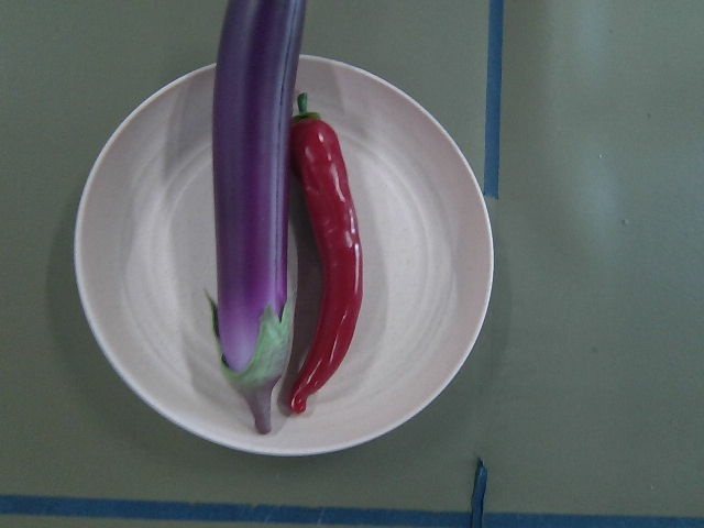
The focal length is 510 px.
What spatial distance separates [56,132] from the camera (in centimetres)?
29.5

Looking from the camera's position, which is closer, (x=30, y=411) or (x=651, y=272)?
(x=30, y=411)

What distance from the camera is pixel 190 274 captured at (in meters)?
0.29

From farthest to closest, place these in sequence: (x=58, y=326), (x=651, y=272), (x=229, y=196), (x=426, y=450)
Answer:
(x=651, y=272), (x=426, y=450), (x=58, y=326), (x=229, y=196)

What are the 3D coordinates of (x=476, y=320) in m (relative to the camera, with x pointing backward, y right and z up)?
(-0.287, 0.070, -0.030)

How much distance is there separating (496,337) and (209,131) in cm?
21.3

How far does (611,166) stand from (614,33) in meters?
0.10

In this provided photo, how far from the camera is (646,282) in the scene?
347 mm

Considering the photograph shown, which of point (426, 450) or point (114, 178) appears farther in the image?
point (426, 450)

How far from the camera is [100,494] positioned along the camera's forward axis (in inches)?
10.68

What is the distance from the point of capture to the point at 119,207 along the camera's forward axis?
0.904 ft

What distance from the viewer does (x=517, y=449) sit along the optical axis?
0.31 meters

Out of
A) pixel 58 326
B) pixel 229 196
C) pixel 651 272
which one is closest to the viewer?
pixel 229 196

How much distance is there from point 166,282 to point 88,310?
45 mm

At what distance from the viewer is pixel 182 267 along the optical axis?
11.33 inches

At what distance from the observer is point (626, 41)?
1.235 ft

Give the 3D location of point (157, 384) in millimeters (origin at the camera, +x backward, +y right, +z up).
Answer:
(-259, -98, -59)

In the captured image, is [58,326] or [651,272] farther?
[651,272]

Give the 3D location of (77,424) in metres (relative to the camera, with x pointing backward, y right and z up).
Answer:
(-0.274, -0.148, -0.084)

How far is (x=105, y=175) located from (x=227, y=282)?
0.09 m

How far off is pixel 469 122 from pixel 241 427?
23.8 centimetres

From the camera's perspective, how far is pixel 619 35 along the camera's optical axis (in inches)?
14.81

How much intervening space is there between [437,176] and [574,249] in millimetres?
110
